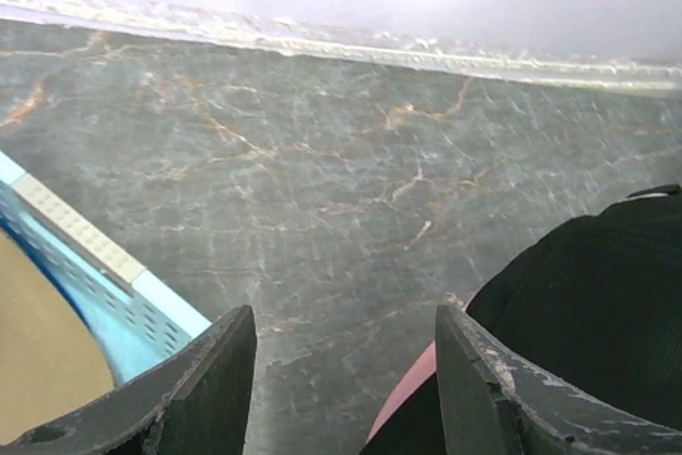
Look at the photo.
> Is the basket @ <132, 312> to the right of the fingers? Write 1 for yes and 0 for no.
0
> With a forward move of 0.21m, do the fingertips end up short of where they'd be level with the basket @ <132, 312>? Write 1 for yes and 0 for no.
0
